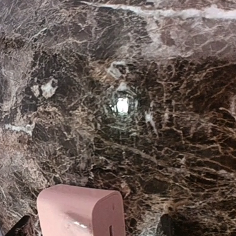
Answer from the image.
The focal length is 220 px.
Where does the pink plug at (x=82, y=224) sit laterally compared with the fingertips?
Left: 0.006 m
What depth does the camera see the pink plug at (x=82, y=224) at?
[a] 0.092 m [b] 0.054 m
a
